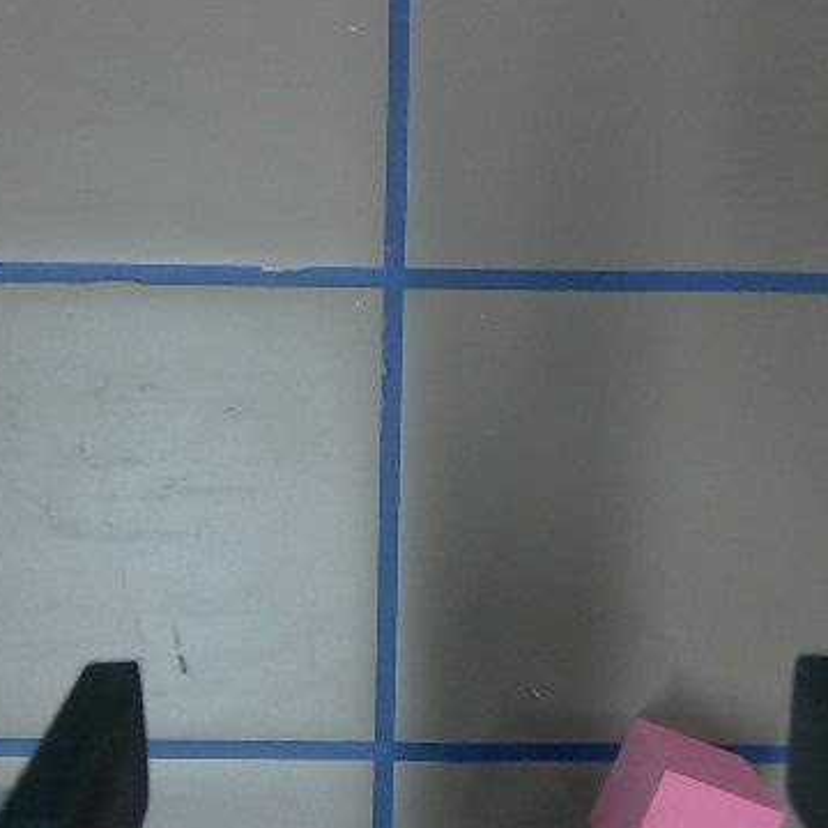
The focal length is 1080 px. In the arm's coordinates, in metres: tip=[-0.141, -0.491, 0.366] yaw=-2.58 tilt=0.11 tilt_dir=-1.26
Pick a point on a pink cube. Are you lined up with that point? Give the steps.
Pink cube: at (684, 819)
Where the gripper would land: (410, 427)
Offset right in the picture ≈ 0.118 m
Offset up in the picture ≈ -0.173 m
Picture right, in the arm's axes = (cos(yaw), sin(yaw)) = (cos(-2.58), sin(-2.58)) = (-0.846, -0.533)
Picture up, in the arm's axes = (-sin(yaw), cos(yaw)) = (0.533, -0.846)
Move = offset right · picture right + offset up · picture up = 0.118 · (-0.846, -0.533) + (-0.173) · (0.533, -0.846) = (-0.192, 0.083) m
New position = tip + move = (-0.141, -0.491) + (-0.192, 0.083) = (-0.333, -0.408) m
Length of the move = √((-0.192)² + 0.083²) = 0.209 m
Lined up (within 0.02 m)? 0.209 ≥ 0.02, so no
